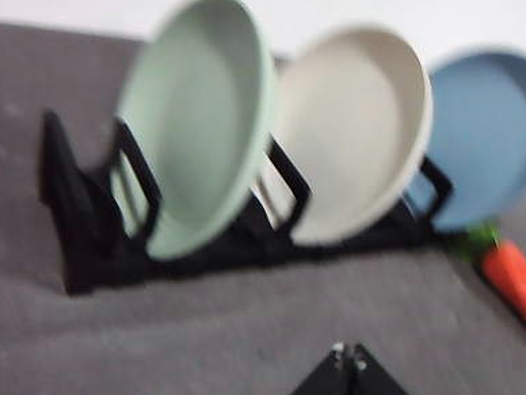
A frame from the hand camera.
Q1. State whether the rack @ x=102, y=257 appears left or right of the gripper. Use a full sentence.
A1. The side of the gripper that the rack @ x=102, y=257 is on is the left.

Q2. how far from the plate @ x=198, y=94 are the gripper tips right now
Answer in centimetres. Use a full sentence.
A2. Distance from the claw tips to the plate @ x=198, y=94 is estimated at 38.1 centimeters.

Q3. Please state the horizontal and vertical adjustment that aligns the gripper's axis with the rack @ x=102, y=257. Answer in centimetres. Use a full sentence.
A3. In gripper coordinates, pointing the fingers straight at the rack @ x=102, y=257 calls for a shift of 17.5 centimeters to the left and 9.3 centimeters down.

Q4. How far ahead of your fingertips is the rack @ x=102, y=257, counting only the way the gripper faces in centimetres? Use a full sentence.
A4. The gripper's remaining advance to be level with the rack @ x=102, y=257 is 29.3 centimeters.

